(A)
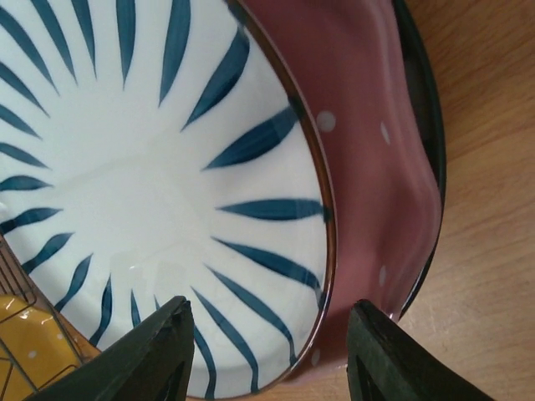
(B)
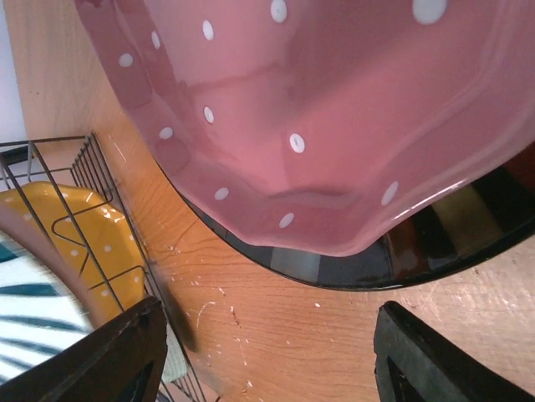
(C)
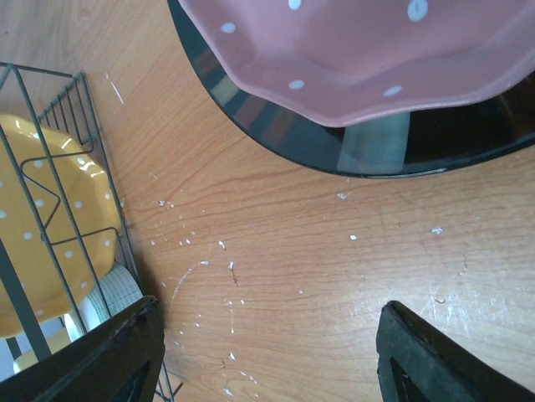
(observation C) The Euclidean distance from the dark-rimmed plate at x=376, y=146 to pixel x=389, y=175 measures 13 mm.
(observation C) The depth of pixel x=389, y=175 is 123 mm.
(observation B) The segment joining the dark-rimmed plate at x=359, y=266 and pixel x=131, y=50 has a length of 145 mm.
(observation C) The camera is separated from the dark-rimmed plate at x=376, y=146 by 127 mm.
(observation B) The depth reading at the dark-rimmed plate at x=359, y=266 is 107 mm.
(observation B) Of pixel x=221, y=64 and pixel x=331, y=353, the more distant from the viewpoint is pixel x=331, y=353.
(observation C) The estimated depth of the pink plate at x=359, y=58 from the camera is 121 mm.
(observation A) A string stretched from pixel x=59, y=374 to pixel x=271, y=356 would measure 345 mm.
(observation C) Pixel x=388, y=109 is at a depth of 104 mm.
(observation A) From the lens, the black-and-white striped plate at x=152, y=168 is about 130 mm away.
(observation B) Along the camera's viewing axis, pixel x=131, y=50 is 159 mm out.
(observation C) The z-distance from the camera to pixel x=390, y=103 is 104 mm.
